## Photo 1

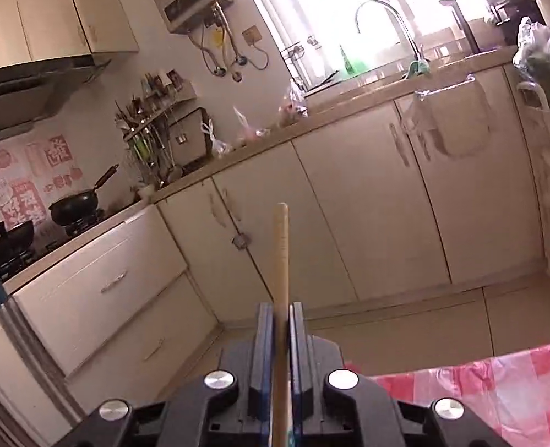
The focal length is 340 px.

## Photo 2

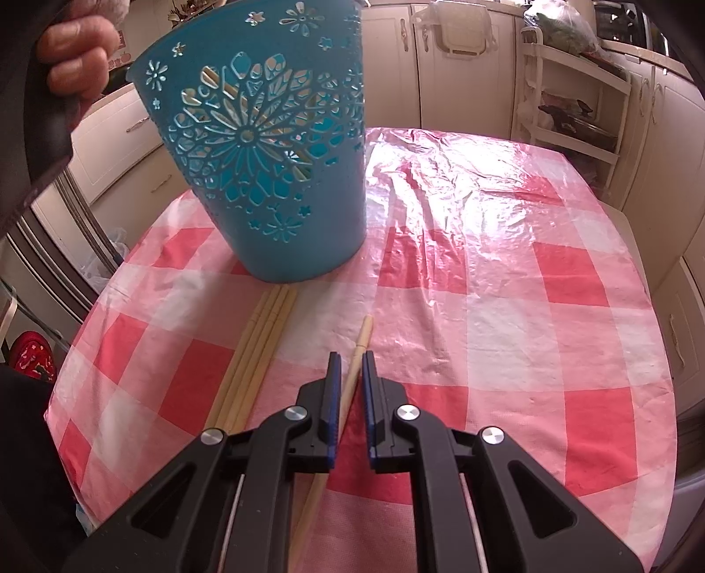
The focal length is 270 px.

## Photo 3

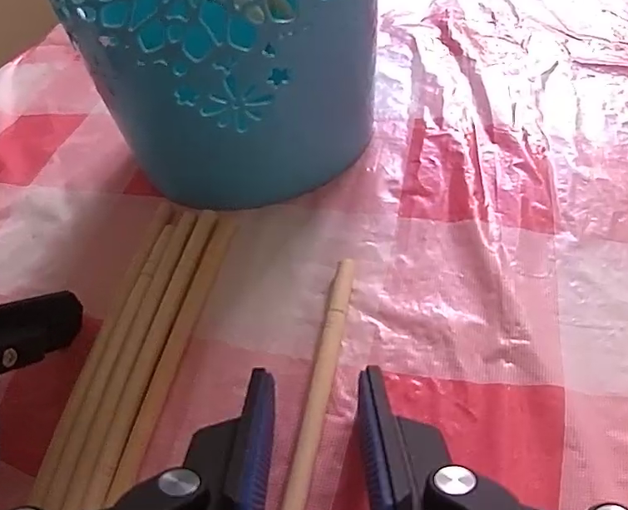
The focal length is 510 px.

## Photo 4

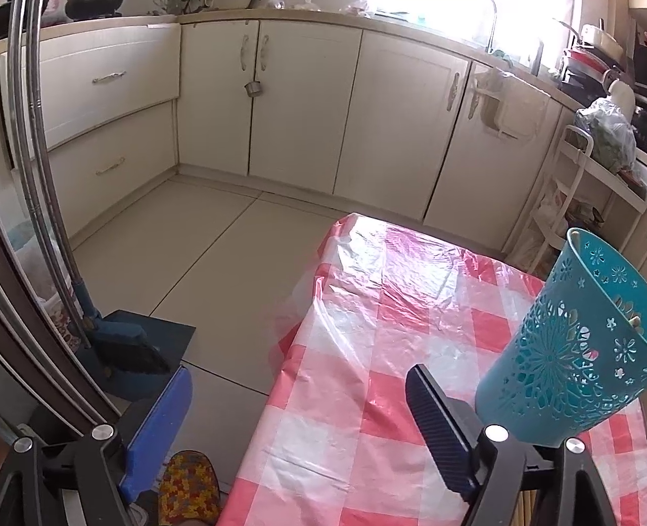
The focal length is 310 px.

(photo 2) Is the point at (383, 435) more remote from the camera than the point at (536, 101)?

No.

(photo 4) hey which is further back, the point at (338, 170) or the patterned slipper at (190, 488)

Of the point at (338, 170) and the patterned slipper at (190, 488), the more remote from the camera is the point at (338, 170).

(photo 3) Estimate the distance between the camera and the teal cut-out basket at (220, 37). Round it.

Relative to the camera, the teal cut-out basket at (220, 37) sits at a depth of 5in.

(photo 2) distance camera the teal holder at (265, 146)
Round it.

The range from the camera to the teal holder at (265, 146) is 4in.

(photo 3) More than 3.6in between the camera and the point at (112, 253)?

Yes.

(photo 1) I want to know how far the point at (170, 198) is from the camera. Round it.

The point at (170, 198) has a depth from the camera of 56in.

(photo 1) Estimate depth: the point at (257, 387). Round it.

Looking through the camera, the point at (257, 387) is about 3in away.

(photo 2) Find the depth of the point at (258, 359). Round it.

The point at (258, 359) has a depth from the camera of 5in.

